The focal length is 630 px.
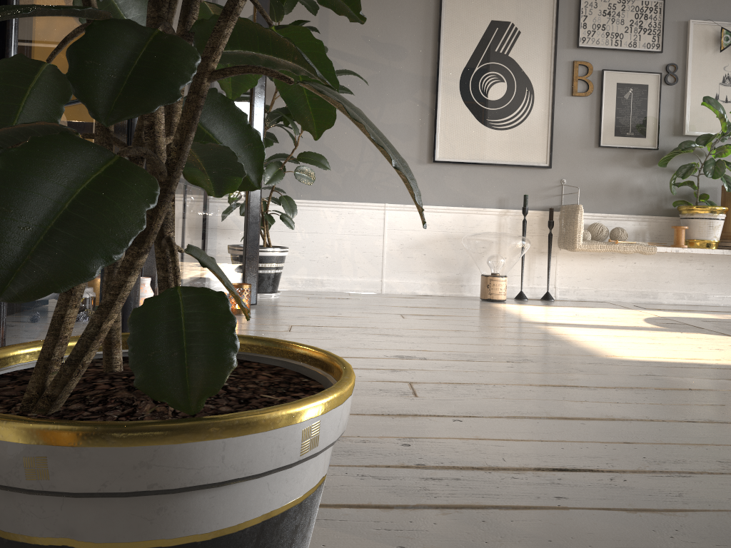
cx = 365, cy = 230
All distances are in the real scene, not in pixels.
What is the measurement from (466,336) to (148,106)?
231cm

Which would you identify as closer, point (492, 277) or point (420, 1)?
point (492, 277)

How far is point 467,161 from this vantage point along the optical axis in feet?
13.9

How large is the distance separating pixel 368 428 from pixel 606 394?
754 mm

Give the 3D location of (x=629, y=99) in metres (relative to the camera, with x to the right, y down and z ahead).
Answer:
(1.80, -0.90, 4.30)

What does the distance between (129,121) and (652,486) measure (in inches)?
43.2

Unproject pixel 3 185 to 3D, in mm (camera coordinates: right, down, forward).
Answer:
(-204, -26, 356)

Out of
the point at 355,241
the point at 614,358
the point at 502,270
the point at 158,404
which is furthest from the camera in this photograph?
the point at 355,241

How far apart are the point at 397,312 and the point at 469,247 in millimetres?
878

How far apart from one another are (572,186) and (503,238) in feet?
2.29

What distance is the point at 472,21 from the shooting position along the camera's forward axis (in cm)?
423

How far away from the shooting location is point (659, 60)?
4.34 metres

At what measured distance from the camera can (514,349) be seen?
2360mm

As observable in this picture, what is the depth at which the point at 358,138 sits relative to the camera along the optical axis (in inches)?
166

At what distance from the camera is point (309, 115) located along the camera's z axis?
71 cm

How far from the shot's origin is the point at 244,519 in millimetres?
457

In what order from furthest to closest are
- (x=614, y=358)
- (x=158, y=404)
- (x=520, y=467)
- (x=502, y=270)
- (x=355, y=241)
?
(x=355, y=241)
(x=502, y=270)
(x=614, y=358)
(x=520, y=467)
(x=158, y=404)

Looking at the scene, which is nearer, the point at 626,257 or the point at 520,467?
the point at 520,467

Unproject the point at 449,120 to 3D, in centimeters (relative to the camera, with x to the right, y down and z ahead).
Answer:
(56, -74, 422)

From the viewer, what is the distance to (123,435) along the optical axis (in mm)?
400

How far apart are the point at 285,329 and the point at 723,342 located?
188 cm

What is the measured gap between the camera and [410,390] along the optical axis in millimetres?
1686
